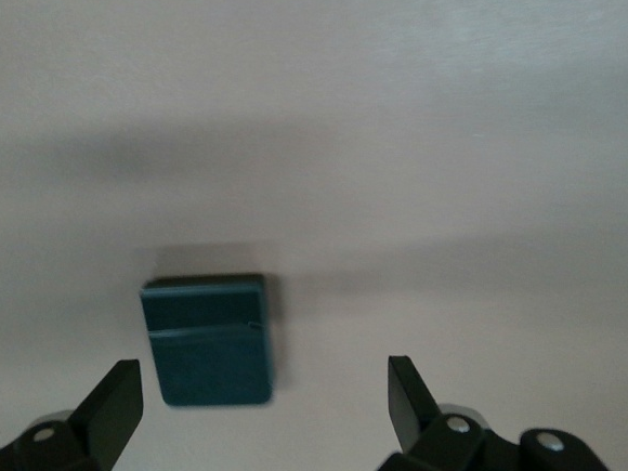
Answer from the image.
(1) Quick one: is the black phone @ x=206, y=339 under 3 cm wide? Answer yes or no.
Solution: no
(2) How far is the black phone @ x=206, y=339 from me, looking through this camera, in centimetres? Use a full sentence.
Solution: In camera coordinates, the black phone @ x=206, y=339 has a depth of 24.1 cm.
